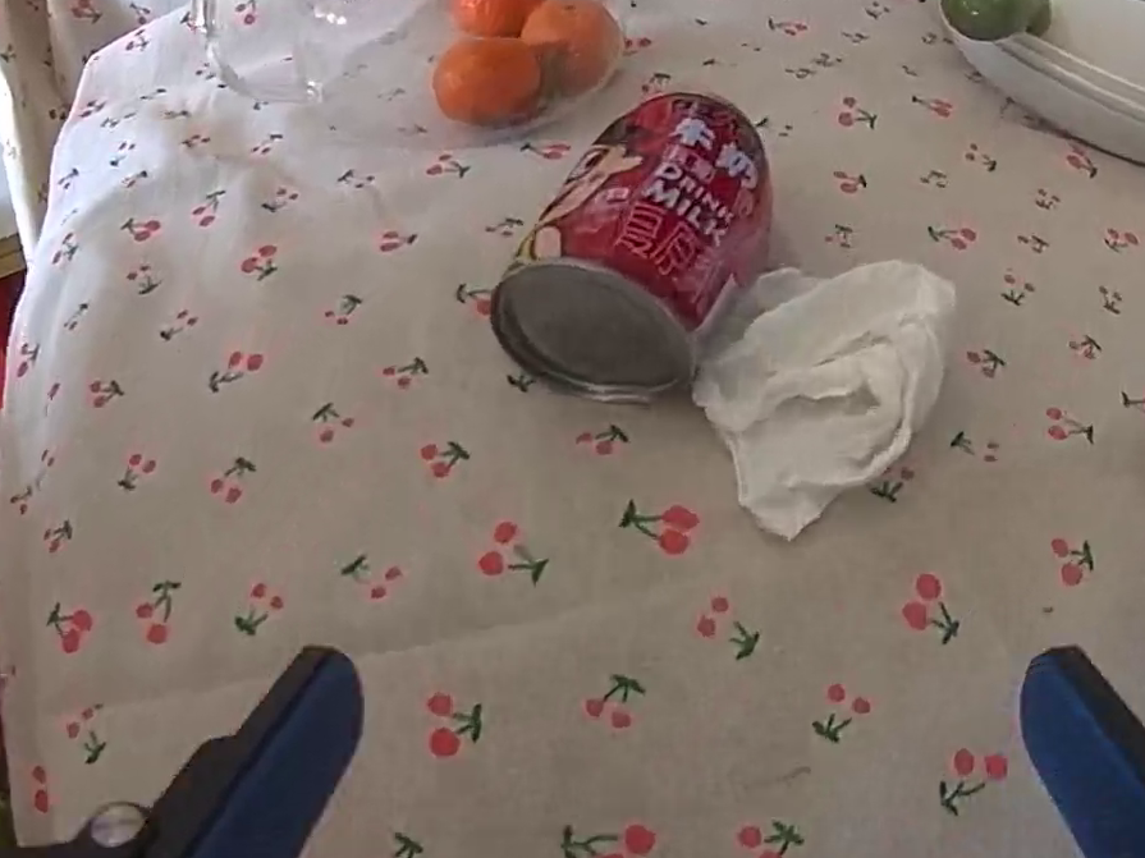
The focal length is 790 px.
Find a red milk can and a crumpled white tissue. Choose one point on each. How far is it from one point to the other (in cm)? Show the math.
Red milk can: pixel (639, 246), depth ≈ 16.7 cm
Crumpled white tissue: pixel (825, 386), depth ≈ 18.1 cm
Offset in the image plane ≈ 5.2 cm
Depth offset = 18.1 − 16.7 = 1.4 cm
Total distance = √(offset in the image plane² + depth offset²) = √(5.2² + 1.4²) = 5.4 cm
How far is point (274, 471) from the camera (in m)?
0.180
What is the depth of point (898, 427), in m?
0.177
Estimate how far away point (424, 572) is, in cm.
16.9
